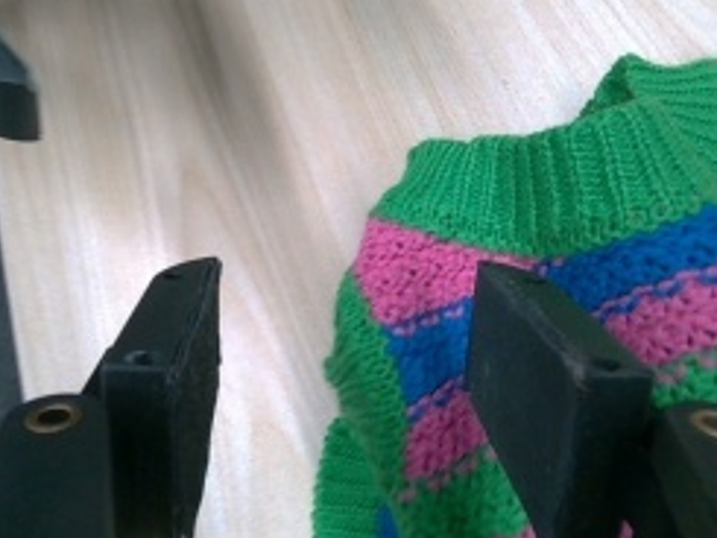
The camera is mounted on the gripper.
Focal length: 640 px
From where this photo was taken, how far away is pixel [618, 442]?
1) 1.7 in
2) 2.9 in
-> 2
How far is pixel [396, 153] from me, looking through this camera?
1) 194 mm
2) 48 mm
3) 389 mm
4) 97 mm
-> 1
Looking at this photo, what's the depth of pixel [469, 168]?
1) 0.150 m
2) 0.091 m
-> 1
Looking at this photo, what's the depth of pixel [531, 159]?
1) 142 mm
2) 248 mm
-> 1
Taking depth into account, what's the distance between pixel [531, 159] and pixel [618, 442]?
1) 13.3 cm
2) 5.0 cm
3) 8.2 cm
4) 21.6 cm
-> 3
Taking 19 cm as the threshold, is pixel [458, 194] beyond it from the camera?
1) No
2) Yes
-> 1
